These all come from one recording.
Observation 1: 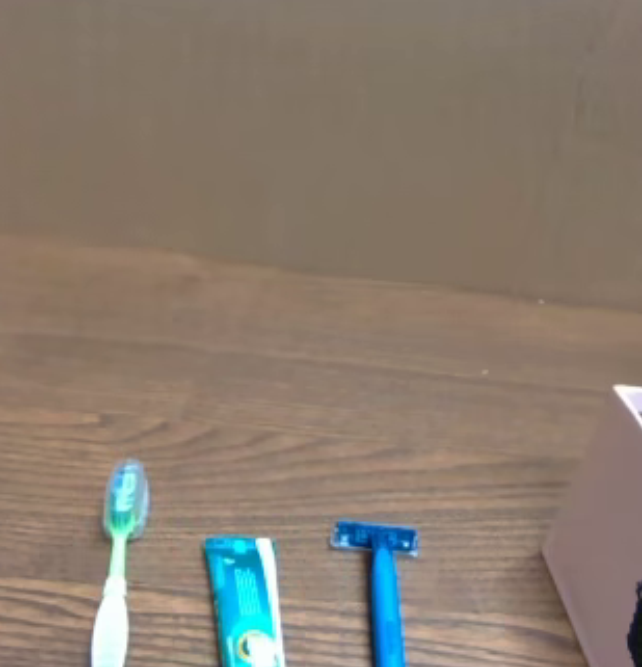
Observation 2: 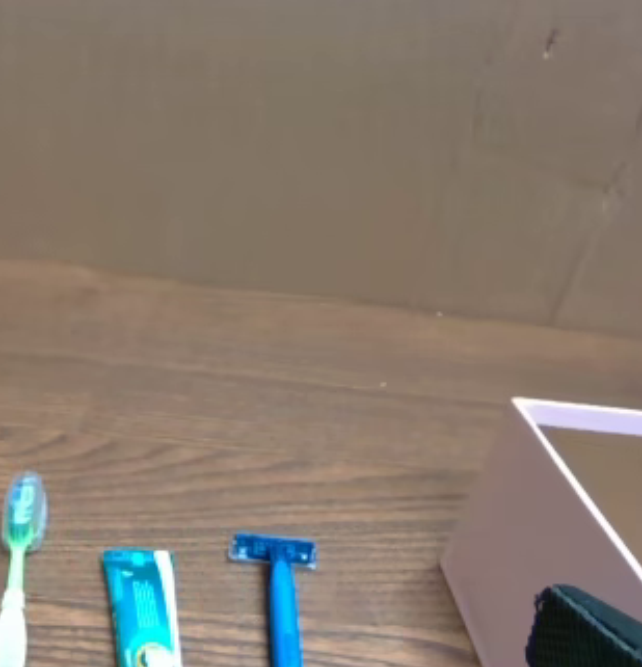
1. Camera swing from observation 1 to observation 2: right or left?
right
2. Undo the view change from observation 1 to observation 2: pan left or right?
left
